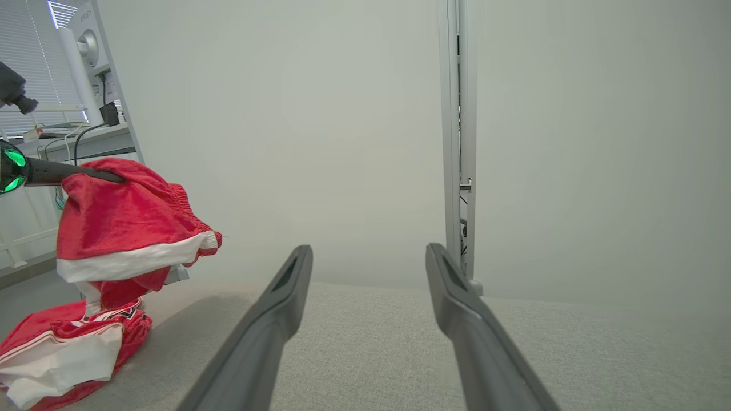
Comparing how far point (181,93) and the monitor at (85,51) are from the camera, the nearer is point (181,93).
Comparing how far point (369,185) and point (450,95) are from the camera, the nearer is point (450,95).
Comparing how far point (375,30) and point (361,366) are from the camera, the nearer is point (361,366).
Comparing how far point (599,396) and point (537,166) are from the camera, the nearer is point (599,396).
